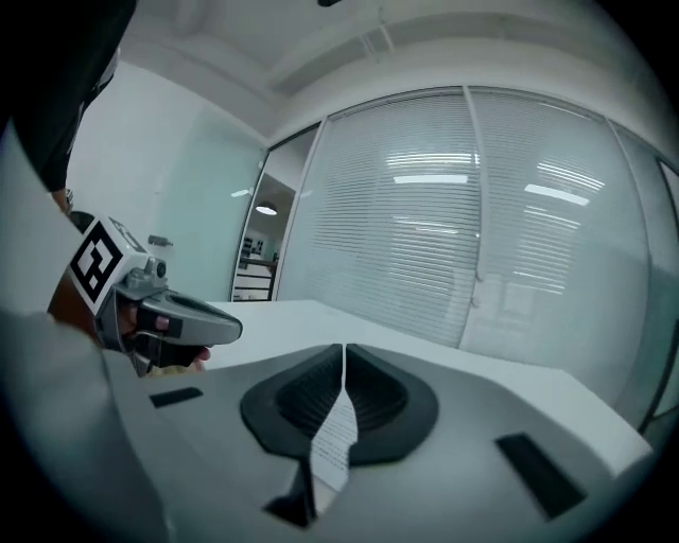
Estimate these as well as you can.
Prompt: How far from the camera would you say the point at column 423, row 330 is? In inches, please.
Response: That's 22.3 inches.

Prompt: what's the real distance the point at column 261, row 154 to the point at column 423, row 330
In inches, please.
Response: roughly 95.0 inches

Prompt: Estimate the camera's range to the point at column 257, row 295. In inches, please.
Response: I'd say 96.6 inches.

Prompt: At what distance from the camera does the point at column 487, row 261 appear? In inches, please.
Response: 18.4 inches or so.

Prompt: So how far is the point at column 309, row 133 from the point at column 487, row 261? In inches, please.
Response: Roughly 70.6 inches.

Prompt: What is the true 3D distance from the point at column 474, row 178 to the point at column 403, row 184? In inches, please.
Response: About 12.7 inches, straight-line.

